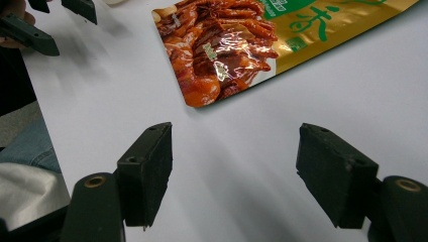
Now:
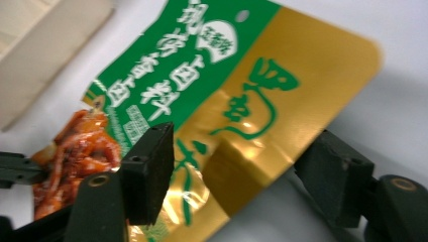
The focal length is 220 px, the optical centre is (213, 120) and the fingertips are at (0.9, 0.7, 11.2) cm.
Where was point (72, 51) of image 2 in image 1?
out of view
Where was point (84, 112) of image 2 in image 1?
out of view
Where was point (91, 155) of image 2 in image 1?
[231, 8]
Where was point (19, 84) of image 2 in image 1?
out of view
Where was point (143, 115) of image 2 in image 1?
out of view
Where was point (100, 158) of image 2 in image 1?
[244, 9]
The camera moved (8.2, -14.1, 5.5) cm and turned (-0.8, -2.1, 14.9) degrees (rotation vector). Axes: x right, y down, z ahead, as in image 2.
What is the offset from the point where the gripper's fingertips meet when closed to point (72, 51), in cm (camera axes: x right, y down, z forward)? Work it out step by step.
In image 1: out of view, so can't triangulate
Depth by eye ≈ 26.8 cm
Right of the camera ≈ -17.4 cm
Down from the camera ≈ -8.5 cm
From the fingertips = (right, down, depth) − fingertips = (-17.4, -8.5, 26.8) − (0.9, 0.7, 11.2) = (-18.3, -9.2, 15.6) cm
Would closing now pinch that exact spot? no
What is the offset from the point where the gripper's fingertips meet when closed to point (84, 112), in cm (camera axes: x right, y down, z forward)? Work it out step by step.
In image 1: out of view, so can't triangulate
Depth by eye ≈ 18.3 cm
Right of the camera = (x − centre x) × depth ÷ focal length = (84 − 213) × 18.3 ÷ 220 = -10.7 cm
Down from the camera = (y − centre y) × depth ÷ focal length = (112 − 120) × 18.3 ÷ 220 = -0.7 cm
From the fingertips = (right, down, depth) − fingertips = (-10.7, -0.7, 18.3) − (0.9, 0.7, 11.2) = (-11.6, -1.4, 7.1) cm
Would closing now pinch that exact spot? no
